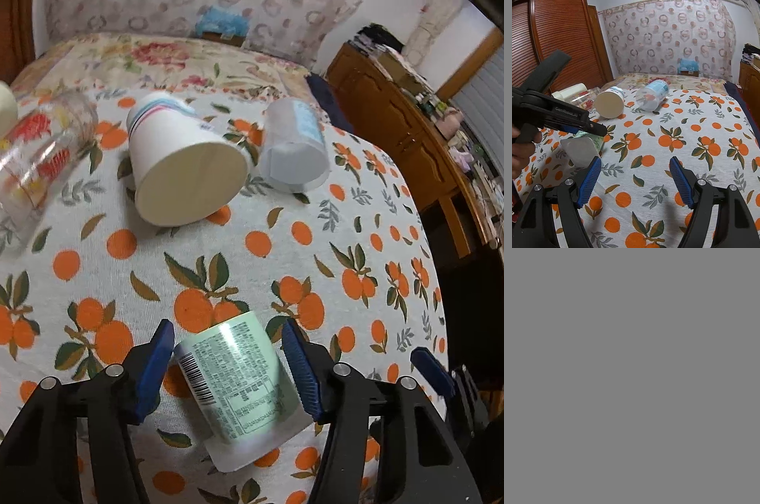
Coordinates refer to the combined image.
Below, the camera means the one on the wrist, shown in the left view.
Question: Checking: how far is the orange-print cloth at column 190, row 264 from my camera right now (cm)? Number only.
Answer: 15.3

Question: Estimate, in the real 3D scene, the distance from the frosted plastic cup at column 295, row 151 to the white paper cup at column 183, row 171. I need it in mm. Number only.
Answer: 93

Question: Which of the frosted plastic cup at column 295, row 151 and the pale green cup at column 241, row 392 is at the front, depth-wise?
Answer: pale green cup

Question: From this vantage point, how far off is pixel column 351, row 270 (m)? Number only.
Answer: 0.204

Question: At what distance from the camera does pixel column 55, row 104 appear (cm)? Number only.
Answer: 9.9

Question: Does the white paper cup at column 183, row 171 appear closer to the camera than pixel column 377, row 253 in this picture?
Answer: Yes.

